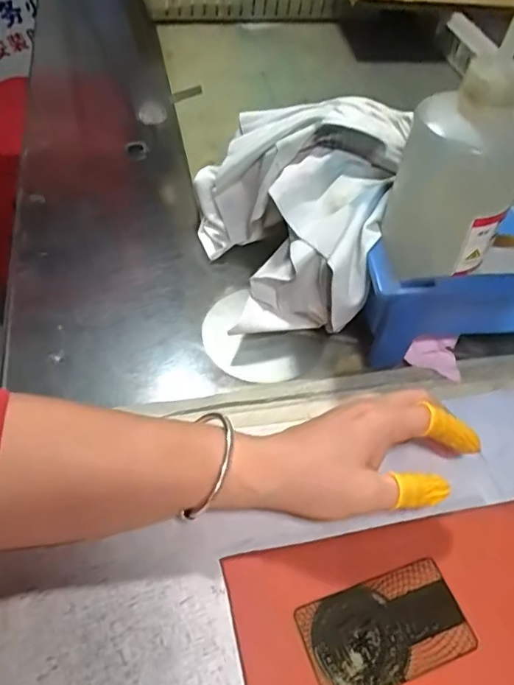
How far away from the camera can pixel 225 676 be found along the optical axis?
271 mm

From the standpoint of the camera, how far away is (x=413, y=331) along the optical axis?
0.38m

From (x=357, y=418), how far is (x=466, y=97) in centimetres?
18.0

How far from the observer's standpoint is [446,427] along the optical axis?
1.036 ft

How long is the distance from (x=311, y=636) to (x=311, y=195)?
0.28 metres

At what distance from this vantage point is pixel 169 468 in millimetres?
291

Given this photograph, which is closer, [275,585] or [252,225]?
[275,585]

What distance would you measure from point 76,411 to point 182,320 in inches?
5.33

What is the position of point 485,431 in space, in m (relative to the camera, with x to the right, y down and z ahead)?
(0.155, 0.060, 0.372)

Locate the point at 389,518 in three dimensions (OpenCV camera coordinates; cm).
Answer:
(7.8, 10.4, 32.6)

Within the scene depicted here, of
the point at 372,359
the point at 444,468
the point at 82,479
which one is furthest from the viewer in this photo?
the point at 372,359

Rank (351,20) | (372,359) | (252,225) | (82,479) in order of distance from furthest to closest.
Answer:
(351,20)
(252,225)
(372,359)
(82,479)

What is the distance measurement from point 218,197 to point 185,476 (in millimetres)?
253

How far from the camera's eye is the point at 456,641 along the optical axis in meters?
0.28

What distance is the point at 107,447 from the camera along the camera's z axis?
294 millimetres

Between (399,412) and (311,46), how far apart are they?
62.6 centimetres

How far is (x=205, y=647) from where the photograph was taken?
27.8 centimetres

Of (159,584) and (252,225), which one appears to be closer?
(159,584)

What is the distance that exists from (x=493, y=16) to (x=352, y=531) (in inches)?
25.61

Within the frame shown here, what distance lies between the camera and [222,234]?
0.48 meters

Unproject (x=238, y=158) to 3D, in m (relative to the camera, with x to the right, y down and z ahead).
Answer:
(-0.014, -0.141, 0.423)

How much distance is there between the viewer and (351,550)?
31.0 cm
